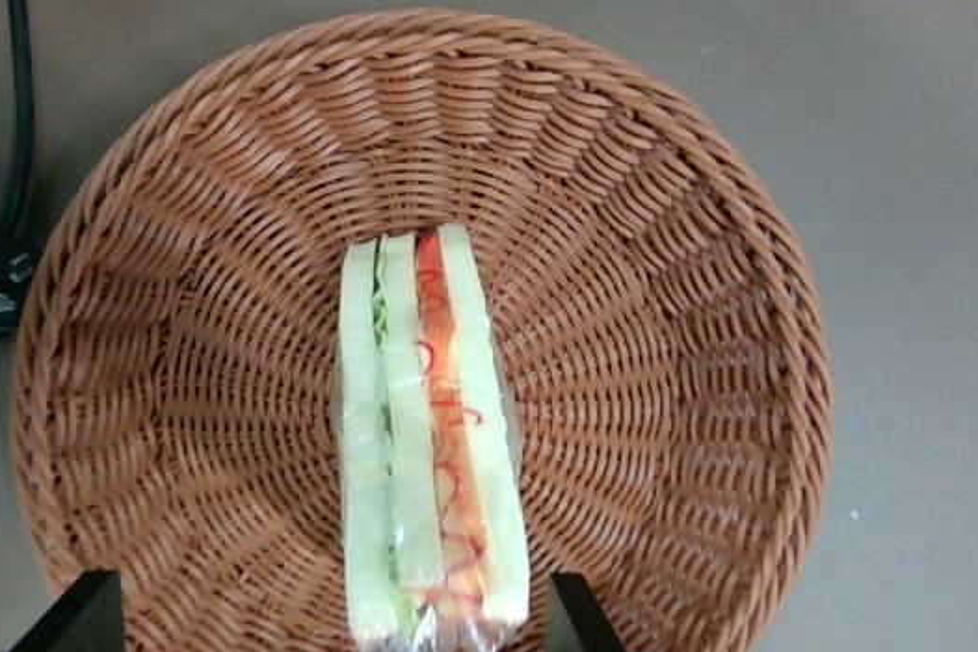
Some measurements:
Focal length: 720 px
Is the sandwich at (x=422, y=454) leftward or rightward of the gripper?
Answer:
Looks like right.
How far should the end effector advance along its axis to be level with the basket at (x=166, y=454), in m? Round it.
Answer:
0.13 metres or so.
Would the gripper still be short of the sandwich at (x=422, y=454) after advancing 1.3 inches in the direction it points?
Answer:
yes
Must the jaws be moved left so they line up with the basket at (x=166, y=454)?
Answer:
yes
